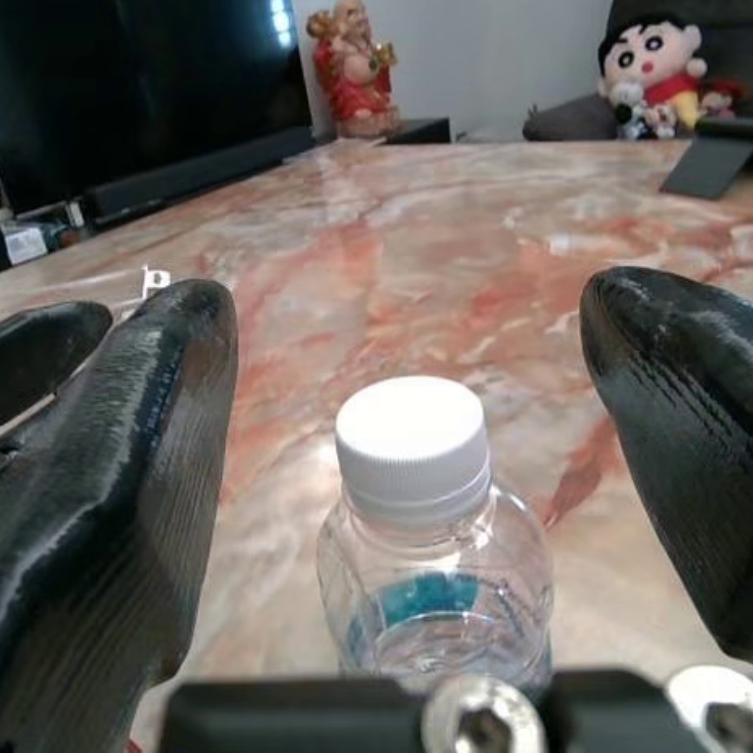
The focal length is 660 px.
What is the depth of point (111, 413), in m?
0.062
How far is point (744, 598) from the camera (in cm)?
6.7
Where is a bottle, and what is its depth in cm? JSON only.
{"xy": [432, 562], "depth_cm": 13.5}
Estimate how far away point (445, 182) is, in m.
0.849
